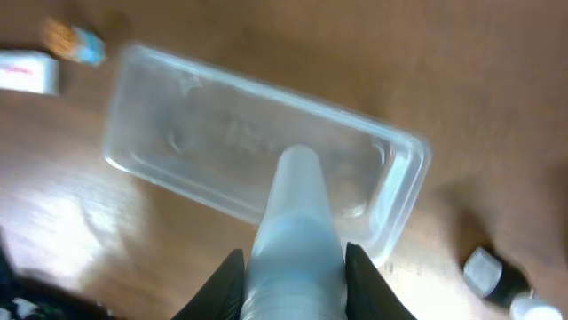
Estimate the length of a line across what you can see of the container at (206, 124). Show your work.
True span ≈ 37.4 cm
Edges: (110, 105), (413, 203)
Apparent span = sqrt((413 - 110)^2 + (203 - 105)^2) = 318 px
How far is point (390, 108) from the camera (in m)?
0.35
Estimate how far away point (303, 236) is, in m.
0.09
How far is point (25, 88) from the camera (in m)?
0.40
